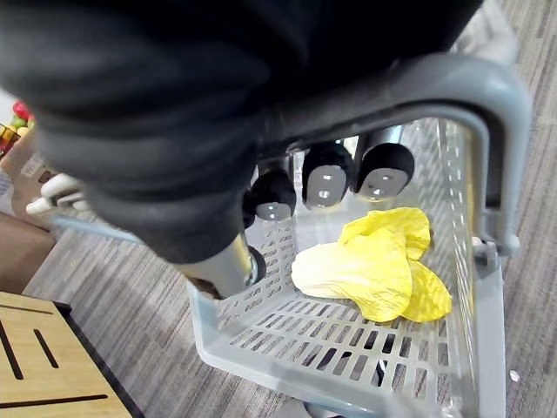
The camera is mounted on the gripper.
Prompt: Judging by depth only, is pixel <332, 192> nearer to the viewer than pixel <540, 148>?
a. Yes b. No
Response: a

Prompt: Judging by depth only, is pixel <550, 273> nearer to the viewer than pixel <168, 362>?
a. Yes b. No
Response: a

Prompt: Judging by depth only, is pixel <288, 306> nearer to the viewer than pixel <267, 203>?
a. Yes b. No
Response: b

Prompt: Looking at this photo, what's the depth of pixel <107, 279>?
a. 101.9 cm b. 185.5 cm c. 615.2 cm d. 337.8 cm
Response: a

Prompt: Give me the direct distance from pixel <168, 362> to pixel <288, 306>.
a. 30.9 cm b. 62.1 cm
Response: b

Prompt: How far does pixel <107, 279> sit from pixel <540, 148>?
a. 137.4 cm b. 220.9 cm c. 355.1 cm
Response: a

